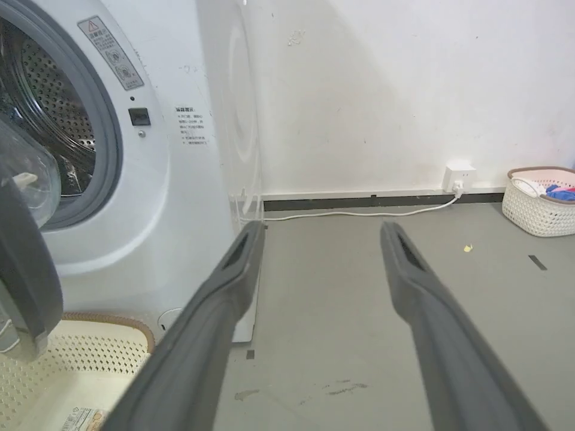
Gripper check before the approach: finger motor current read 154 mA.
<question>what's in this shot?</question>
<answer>A gripper's two fingers reach over a grey floor beside an open front-loading washing machine, with a basket at lower left and another by the far wall.</answer>
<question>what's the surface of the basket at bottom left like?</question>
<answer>It's covered in rows of small holes.</answer>
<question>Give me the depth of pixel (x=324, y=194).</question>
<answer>103.7 cm.</answer>
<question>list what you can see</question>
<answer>A washing machine, two baskets, a white cable, a plug at a wall socket, and two gripper fingers.</answer>
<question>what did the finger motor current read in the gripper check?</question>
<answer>It read 154 mA.</answer>
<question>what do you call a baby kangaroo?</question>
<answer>A joey</answer>
